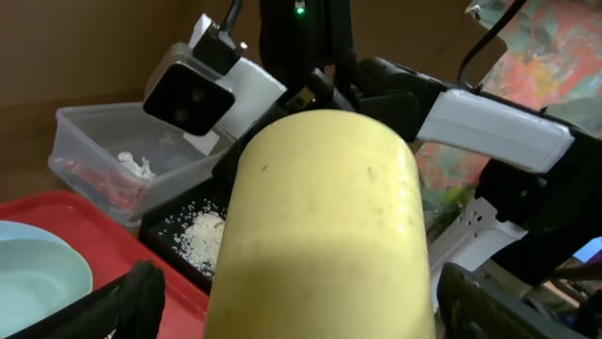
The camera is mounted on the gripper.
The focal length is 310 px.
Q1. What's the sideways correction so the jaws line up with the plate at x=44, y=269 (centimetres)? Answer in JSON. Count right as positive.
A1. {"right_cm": -30.2}

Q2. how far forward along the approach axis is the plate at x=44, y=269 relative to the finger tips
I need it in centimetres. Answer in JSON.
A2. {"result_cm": 19.6}

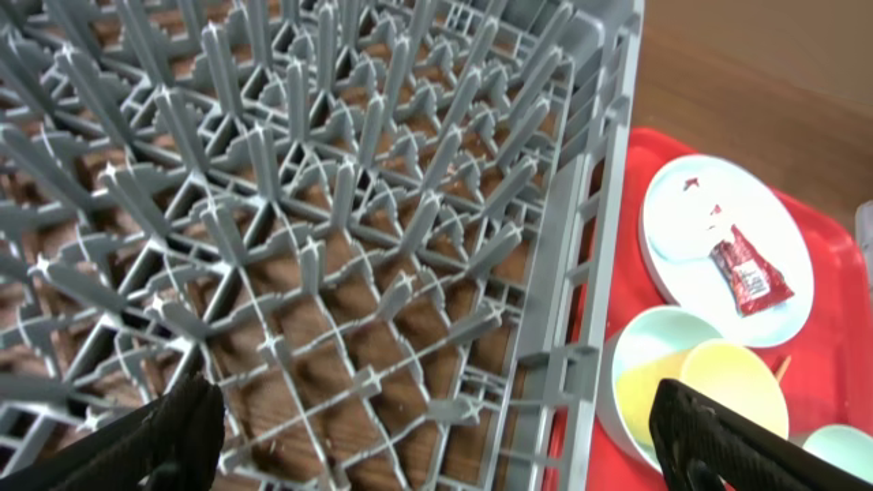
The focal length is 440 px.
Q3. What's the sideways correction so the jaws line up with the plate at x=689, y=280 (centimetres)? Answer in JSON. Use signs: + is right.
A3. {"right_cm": 22.5}

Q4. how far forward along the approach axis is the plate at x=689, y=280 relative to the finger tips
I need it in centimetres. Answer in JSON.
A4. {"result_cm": 26.9}

